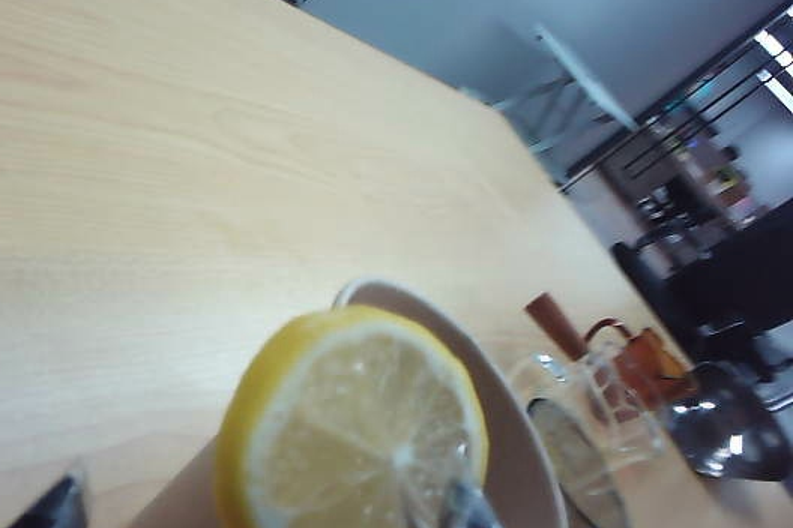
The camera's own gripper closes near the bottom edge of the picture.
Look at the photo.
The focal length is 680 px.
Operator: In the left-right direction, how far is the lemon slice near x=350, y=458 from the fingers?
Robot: Right 1.3 cm.
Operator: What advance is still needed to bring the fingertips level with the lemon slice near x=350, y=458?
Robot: 1.5 cm.
